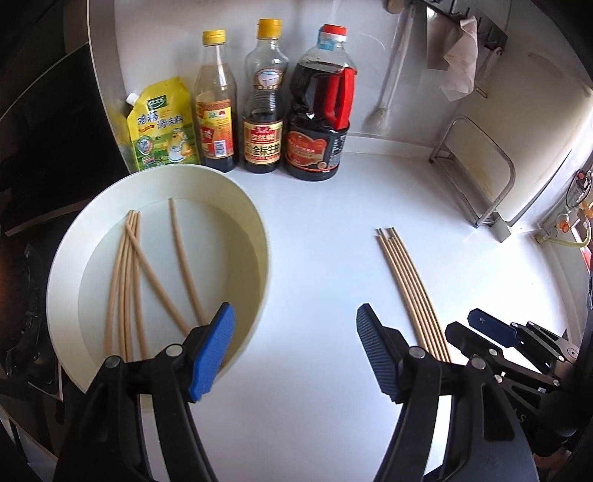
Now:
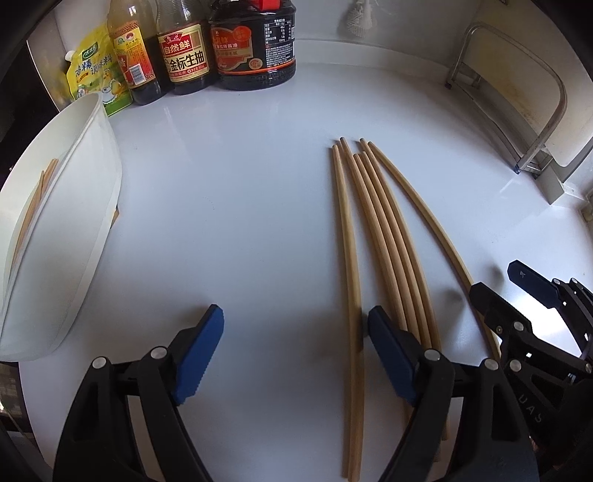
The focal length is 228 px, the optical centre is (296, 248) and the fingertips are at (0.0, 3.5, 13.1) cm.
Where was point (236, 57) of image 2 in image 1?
[310, 159]
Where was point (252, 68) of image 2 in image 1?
[319, 168]
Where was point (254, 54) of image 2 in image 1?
[323, 159]
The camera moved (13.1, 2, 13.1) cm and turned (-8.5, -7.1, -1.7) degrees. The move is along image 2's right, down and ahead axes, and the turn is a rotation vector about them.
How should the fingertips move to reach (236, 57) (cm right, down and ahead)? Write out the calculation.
Match in image 1: (310, 159)
Lens distortion: too large to triangulate
Depth ≈ 17.4 cm
Right of the camera ≈ -6.4 cm
Down from the camera ≈ -20.5 cm
Offset = (right, down, depth) - fingertips = (-6.4, -20.5, 17.4) - (0.0, 3.5, 13.1) = (-6.4, -24.0, 4.3) cm
Is that point where the fingertips would close? no
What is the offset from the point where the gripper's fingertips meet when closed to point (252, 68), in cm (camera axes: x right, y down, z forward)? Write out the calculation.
Match in image 1: (319, 168)
Lens distortion: too large to triangulate
Depth ≈ 18.9 cm
Right of the camera ≈ -4.7 cm
Down from the camera ≈ -19.7 cm
Offset = (right, down, depth) - fingertips = (-4.7, -19.7, 18.9) - (0.0, 3.5, 13.1) = (-4.7, -23.2, 5.8) cm
Is that point where the fingertips would close? no
